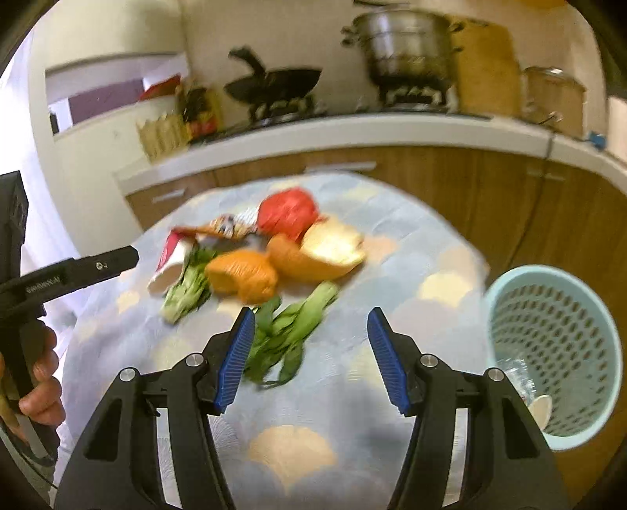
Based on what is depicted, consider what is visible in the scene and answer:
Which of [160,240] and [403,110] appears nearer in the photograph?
[160,240]

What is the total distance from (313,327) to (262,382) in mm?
60

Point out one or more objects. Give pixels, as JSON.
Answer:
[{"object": "pale blue perforated basket", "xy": [557, 353]}]

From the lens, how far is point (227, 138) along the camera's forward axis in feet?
1.660

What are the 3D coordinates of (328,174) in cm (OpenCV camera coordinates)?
(3.0, -15.0, 43.1)

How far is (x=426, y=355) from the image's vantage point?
7.4 cm

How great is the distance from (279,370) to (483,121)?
552mm

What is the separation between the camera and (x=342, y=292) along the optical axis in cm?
21.8

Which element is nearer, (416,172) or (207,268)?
(207,268)

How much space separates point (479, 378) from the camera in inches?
2.44

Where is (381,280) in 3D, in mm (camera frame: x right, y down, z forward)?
(64, 24, 219)

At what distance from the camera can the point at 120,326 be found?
0.224 meters

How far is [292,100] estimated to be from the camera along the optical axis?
0.651 metres

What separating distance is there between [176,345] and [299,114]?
2.216 feet

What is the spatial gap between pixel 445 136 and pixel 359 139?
0.554 feet

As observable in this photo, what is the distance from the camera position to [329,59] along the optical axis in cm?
72.4

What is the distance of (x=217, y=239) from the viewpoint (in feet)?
1.095

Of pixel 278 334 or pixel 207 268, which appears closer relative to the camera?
pixel 278 334
